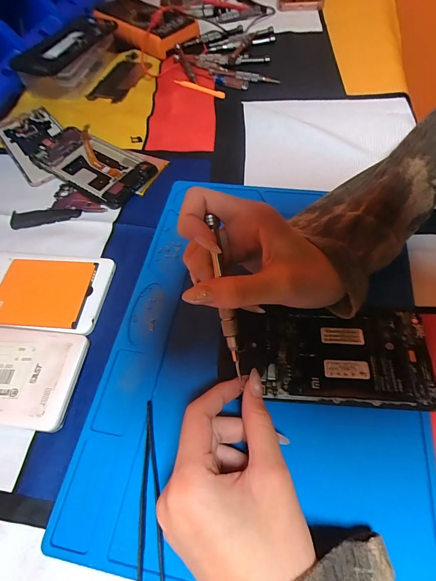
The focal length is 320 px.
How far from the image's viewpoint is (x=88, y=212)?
331 mm

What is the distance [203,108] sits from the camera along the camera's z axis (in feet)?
1.324

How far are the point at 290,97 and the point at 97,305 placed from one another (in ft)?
1.178

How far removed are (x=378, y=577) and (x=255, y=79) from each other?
517 mm

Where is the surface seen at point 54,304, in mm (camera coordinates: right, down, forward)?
(-137, 12, 265)

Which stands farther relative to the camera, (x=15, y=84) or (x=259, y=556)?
(x=15, y=84)

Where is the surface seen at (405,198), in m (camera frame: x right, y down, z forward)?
(0.146, -0.072, 0.247)

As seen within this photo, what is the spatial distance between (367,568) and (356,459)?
56 millimetres

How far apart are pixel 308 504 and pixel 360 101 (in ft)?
1.450

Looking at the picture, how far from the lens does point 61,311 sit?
10.31 inches

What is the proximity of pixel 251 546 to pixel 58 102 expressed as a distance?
0.540 metres

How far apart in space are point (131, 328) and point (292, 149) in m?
0.280

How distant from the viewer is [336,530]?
18.4 cm

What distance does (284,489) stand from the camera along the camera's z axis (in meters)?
0.156

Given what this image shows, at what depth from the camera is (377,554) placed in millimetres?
161

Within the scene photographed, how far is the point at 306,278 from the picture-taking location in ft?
0.624

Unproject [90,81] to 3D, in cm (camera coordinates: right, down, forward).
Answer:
(-19.3, -31.6, 47.8)

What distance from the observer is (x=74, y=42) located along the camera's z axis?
0.453 meters

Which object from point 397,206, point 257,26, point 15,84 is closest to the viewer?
point 397,206

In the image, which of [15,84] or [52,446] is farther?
[15,84]

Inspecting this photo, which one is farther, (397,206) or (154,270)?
(154,270)

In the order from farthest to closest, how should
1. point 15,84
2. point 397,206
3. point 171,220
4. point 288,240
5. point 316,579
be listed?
point 15,84
point 171,220
point 397,206
point 288,240
point 316,579

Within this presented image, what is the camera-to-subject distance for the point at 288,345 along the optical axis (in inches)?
9.28
